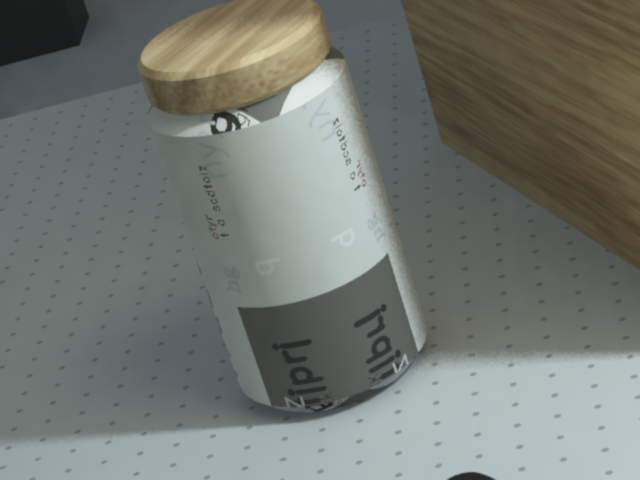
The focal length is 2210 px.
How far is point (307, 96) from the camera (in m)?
0.681
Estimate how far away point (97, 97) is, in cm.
105.9
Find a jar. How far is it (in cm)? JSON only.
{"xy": [282, 203], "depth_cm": 68.7}
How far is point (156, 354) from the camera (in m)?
0.797
